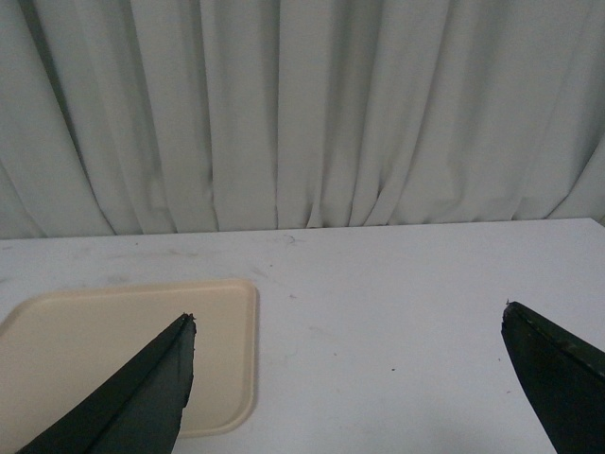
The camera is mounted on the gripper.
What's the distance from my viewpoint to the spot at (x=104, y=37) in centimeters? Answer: 44.3 centimeters
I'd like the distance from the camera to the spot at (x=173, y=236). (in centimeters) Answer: 63.2 centimeters
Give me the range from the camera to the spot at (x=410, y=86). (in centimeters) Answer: 49.4 centimeters
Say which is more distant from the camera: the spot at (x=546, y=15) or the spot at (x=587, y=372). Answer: the spot at (x=546, y=15)
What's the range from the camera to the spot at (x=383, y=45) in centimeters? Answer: 46.2 centimeters
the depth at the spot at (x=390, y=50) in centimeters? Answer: 46.4 centimeters
